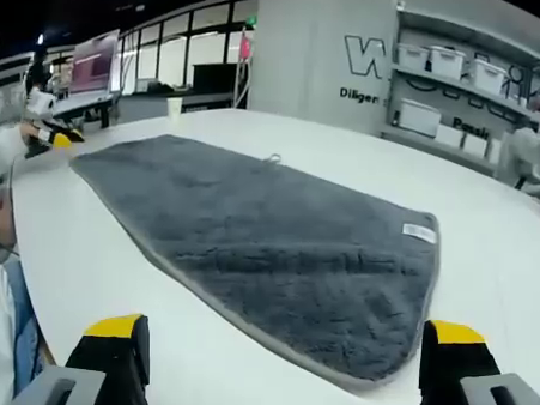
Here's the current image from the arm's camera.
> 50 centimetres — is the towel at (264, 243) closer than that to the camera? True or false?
True.
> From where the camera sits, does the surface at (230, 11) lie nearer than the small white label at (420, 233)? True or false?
False.
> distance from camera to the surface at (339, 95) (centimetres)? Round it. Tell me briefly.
Somewhere near 259 centimetres.
